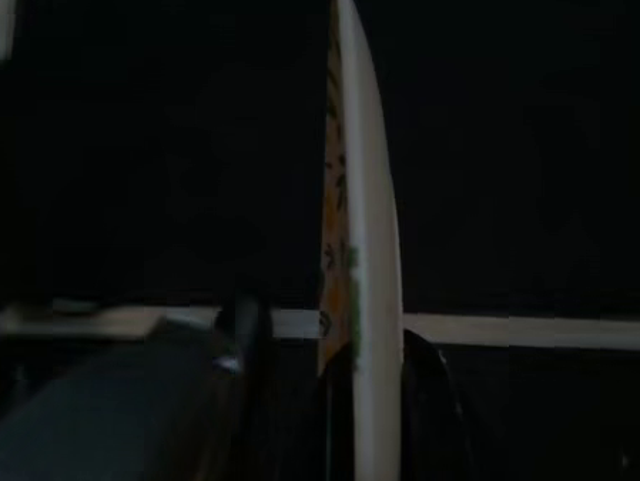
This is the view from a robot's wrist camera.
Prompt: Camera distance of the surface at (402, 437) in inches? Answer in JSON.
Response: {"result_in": 2.9}

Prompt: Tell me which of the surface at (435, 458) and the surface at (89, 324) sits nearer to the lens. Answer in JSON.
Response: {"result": "surface at (435, 458)"}

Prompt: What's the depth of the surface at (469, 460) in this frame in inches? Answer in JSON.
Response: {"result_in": 2.6}

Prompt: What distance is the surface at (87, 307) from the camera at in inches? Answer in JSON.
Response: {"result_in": 24.0}

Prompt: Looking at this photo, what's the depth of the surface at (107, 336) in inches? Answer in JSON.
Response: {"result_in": 23.9}

